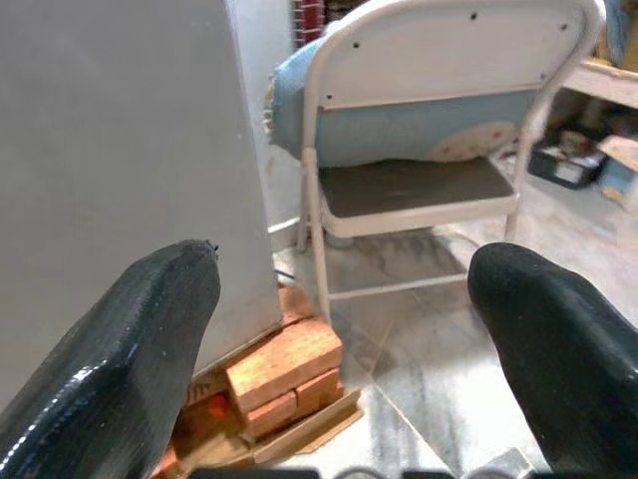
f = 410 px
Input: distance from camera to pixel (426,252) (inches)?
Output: I'd say 47.8 inches.
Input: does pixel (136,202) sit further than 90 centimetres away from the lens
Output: Nope
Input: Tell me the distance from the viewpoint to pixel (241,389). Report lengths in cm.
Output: About 68.7 centimetres from the camera.
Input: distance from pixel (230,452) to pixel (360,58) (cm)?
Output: That's roughly 71.2 centimetres.
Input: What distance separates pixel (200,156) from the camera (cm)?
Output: That's 49.1 centimetres.
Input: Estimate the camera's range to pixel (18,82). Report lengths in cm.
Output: Estimated at 34.9 centimetres.
